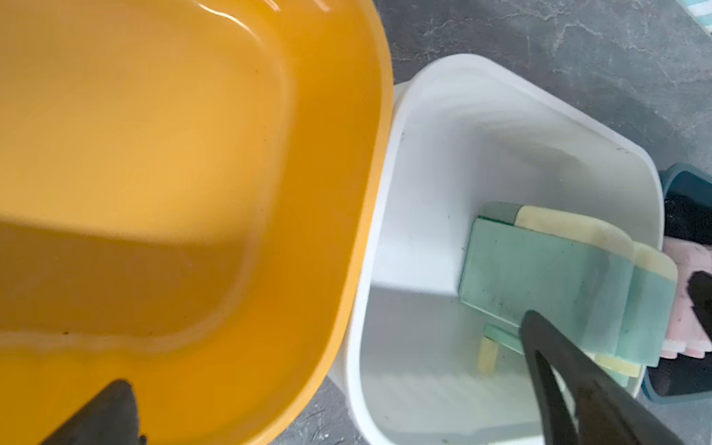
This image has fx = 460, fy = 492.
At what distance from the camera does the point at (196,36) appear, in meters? Roughly 0.181 metres from the viewpoint.
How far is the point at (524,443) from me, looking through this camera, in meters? It's about 0.244 metres away.
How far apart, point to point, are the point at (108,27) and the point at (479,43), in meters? About 0.218 metres apart.
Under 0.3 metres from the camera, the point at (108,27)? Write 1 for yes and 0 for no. 1
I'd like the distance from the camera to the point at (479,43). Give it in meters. Approximately 0.289 metres.
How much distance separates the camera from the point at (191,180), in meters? It's 0.191 metres away.
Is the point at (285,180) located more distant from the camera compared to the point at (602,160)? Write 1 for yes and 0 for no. 0
